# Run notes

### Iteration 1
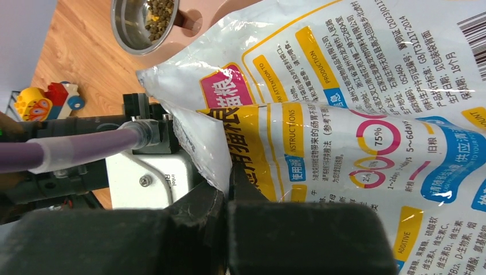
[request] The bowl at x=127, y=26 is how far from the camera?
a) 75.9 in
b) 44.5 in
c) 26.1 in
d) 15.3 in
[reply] d)
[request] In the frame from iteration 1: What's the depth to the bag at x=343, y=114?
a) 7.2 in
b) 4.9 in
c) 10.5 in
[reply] b)
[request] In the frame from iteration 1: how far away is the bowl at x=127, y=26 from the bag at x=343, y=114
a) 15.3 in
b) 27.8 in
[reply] a)

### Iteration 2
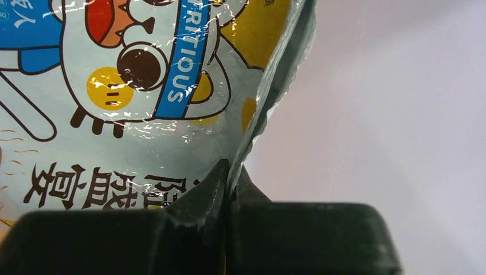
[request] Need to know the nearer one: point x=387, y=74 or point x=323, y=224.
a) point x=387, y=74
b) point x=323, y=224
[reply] b)
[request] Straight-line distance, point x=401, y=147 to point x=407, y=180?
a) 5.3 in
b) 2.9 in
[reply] b)
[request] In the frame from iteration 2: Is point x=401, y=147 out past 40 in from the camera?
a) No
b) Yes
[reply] a)
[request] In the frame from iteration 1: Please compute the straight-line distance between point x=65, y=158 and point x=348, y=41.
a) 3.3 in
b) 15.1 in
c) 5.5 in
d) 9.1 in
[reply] c)
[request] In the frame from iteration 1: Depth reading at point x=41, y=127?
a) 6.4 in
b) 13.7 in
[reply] a)
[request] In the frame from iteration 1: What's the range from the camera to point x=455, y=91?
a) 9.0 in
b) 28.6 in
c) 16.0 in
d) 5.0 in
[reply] d)
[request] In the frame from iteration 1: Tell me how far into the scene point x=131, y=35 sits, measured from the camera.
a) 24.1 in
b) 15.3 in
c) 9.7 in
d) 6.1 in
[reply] b)
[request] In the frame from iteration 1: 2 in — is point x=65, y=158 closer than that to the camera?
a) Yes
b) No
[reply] b)
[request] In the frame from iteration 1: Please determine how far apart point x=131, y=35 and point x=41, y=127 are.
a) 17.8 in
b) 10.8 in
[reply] b)
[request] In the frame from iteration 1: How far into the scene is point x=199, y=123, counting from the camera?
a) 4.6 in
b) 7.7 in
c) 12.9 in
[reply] a)
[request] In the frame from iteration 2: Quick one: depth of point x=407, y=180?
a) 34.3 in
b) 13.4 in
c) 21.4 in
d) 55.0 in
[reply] c)
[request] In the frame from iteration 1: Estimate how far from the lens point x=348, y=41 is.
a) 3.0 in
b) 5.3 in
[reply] b)
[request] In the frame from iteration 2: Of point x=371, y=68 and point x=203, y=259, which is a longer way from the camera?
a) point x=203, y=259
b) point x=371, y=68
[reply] b)
